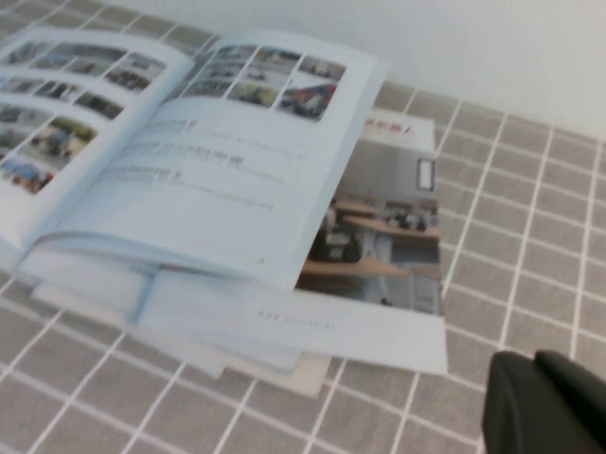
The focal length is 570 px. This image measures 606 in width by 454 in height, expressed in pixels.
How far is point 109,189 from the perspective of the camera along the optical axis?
1.391 feet

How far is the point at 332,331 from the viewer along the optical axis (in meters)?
0.395

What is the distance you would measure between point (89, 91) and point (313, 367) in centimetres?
32.9

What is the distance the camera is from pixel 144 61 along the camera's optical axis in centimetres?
57.0

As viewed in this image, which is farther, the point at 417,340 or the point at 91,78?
the point at 91,78

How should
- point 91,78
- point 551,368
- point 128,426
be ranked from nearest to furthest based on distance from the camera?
point 551,368 < point 128,426 < point 91,78

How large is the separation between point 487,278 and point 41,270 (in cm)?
33.0

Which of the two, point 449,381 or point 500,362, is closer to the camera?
point 500,362

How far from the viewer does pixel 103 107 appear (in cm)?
51.5

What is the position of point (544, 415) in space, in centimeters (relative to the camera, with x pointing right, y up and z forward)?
(3.7, -2.7, 8.9)

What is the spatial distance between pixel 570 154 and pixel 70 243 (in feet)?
1.510

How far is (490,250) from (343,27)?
0.946ft

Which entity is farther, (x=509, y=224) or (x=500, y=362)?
(x=509, y=224)

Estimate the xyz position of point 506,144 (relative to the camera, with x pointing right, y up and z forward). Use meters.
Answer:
(0.201, 0.094, 0.567)

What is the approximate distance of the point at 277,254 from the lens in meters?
0.382

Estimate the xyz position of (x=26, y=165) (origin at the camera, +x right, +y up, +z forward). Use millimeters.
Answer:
(-215, 59, 455)

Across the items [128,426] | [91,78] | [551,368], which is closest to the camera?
[551,368]

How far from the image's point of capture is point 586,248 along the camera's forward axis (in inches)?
18.92

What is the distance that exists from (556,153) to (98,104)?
1.418ft

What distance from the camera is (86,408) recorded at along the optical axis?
1.145 ft

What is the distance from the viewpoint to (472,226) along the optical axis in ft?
1.596

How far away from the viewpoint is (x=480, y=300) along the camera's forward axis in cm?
43.3

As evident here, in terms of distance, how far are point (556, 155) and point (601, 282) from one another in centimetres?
15.6
